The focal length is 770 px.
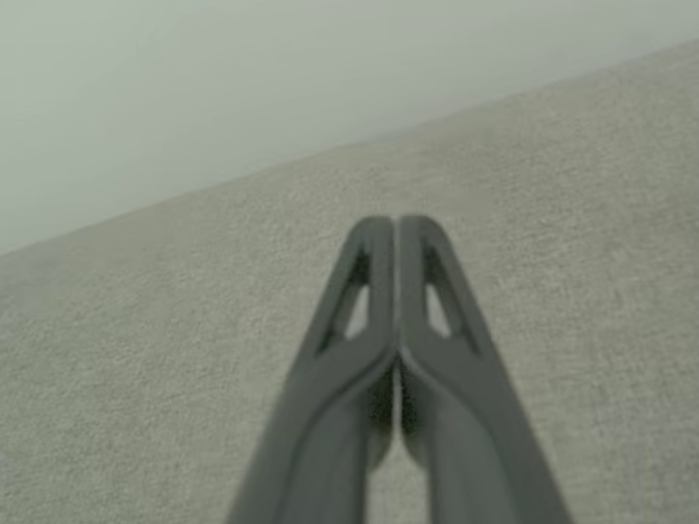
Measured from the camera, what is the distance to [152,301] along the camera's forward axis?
414 millimetres

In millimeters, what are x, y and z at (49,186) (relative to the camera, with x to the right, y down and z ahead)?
(-313, -80, 811)

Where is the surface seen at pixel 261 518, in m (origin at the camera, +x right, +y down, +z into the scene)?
(-0.007, 0.021, 0.067)

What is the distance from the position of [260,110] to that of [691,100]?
438 mm

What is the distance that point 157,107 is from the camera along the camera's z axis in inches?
28.98

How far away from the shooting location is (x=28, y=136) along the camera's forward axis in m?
0.779

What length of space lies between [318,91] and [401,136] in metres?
0.241

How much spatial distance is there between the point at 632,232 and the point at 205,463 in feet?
0.618

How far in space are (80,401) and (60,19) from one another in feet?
1.526

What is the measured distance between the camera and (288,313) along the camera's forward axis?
35.1cm

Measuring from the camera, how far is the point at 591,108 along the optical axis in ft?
1.347

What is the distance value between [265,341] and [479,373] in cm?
26.9

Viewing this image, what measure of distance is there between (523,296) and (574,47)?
0.415m

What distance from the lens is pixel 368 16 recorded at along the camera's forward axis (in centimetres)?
65.2

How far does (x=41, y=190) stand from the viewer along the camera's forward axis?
2.674ft

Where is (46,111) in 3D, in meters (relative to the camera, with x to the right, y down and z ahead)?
(-0.298, -0.149, 0.757)

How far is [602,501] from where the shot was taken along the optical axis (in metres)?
0.222

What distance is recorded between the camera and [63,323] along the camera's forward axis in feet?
1.421
